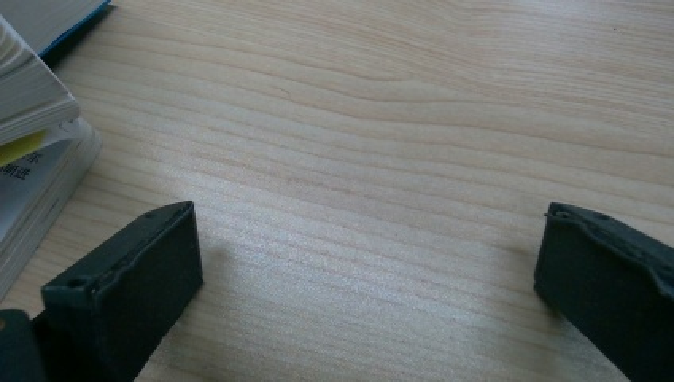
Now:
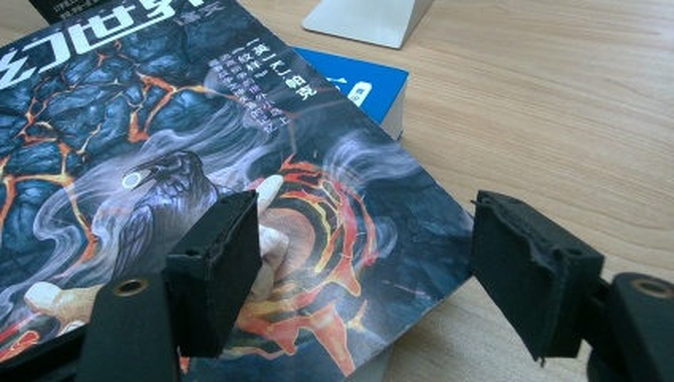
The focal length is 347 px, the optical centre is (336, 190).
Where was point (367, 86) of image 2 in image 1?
out of view
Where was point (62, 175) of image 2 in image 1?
out of view
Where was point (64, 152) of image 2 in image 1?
out of view
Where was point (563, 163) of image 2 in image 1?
[308, 19]
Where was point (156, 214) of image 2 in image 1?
out of view
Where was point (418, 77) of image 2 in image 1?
out of view
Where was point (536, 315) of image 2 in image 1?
on the gripper
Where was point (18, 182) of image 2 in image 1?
out of view
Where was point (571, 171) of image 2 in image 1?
[316, 27]
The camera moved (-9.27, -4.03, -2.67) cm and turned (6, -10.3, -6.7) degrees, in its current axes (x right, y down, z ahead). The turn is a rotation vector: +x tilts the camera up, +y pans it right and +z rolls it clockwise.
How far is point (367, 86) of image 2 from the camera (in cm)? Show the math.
Same point in image 1: out of view, so can't triangulate
Depth by eye: about 15.6 cm
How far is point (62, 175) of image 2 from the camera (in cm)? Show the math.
Same point in image 1: out of view, so can't triangulate
Depth by eye: about 12.2 cm
